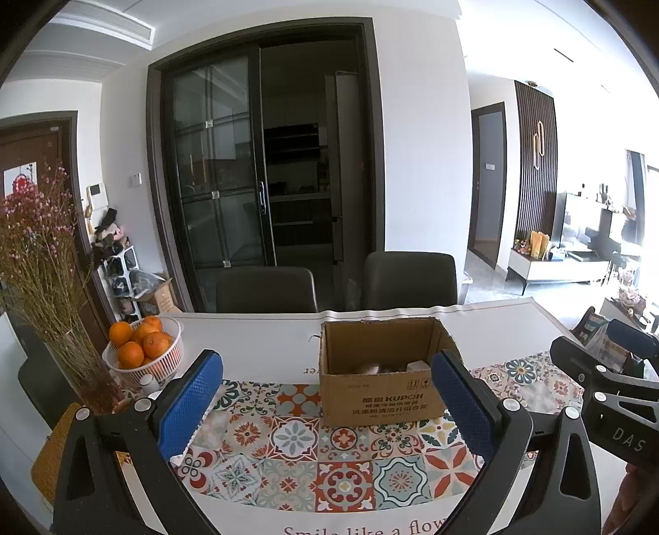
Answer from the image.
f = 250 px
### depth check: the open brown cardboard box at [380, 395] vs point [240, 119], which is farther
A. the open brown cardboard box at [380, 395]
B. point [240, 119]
B

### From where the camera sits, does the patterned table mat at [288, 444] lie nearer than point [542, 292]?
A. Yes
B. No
A

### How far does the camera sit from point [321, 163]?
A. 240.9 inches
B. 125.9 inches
B

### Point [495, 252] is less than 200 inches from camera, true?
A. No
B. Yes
B

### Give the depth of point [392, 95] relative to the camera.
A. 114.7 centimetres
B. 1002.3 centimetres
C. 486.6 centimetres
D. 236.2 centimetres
A

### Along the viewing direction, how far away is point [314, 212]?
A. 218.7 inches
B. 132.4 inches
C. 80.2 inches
B

